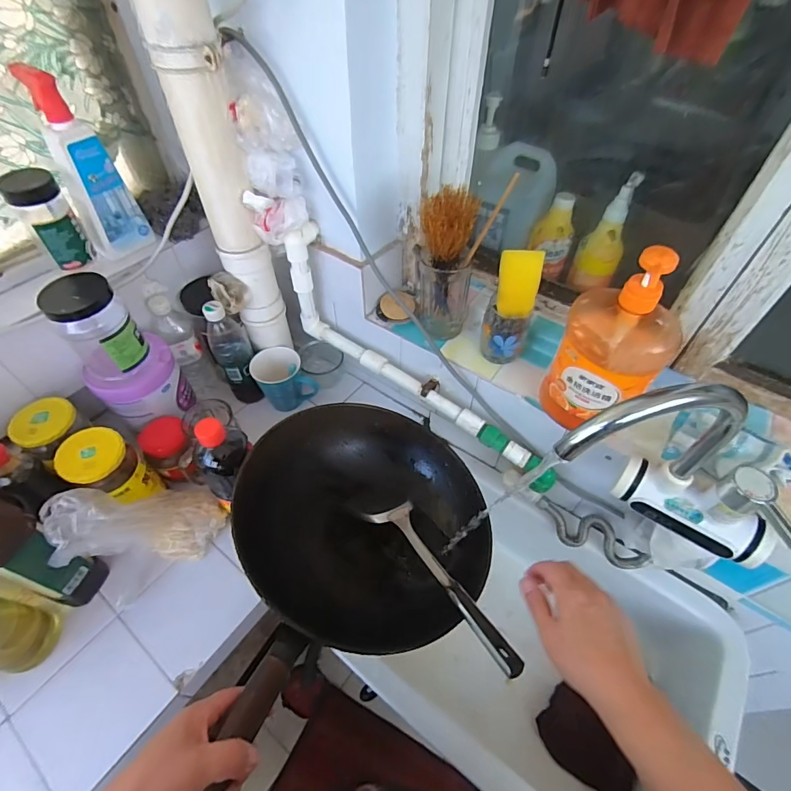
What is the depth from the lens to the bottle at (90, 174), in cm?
61.9
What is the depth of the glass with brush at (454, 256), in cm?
61.7
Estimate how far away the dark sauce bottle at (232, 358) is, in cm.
78.1
